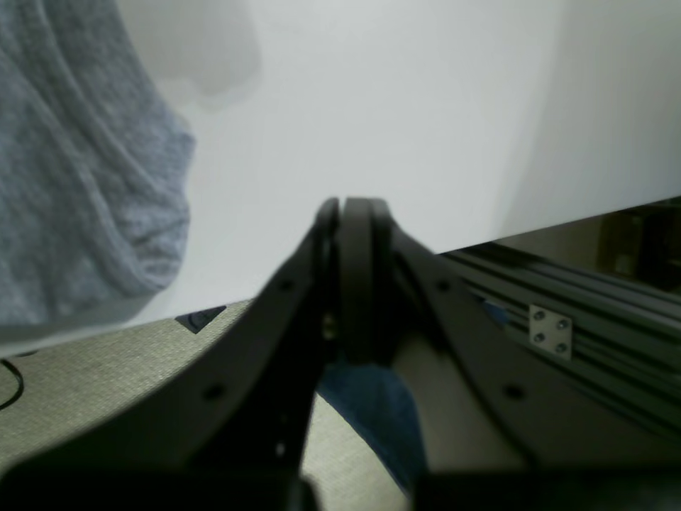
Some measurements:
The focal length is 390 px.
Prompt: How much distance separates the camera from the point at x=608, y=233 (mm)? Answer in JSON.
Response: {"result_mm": 1702}

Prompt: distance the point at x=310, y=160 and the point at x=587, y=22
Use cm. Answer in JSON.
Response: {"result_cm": 23.1}

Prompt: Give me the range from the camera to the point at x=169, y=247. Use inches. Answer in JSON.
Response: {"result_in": 6.5}

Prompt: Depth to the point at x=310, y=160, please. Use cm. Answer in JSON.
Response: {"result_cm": 18.9}

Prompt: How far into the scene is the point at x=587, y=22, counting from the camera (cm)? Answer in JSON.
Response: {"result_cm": 25.9}

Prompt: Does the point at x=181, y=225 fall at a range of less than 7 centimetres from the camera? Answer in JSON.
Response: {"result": false}

